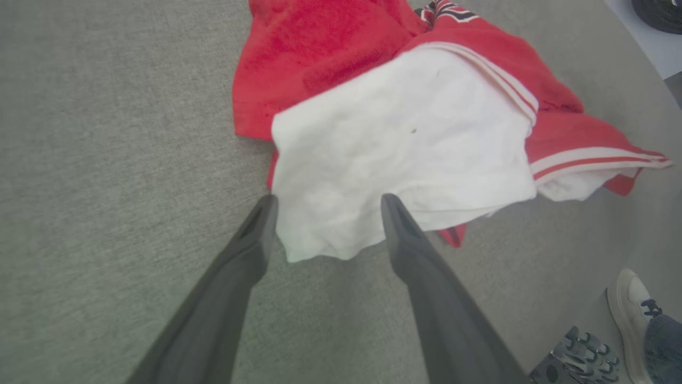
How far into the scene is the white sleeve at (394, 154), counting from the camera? Its depth is about 12.0 cm.
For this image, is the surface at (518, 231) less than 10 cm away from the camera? Nope.
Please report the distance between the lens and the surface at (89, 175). That's 12.0 cm.
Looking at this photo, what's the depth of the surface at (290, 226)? Approximately 11.9 cm.
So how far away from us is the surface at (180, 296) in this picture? Around 11.7 cm.
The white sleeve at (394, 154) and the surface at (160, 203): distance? Roughly 11.4 cm.
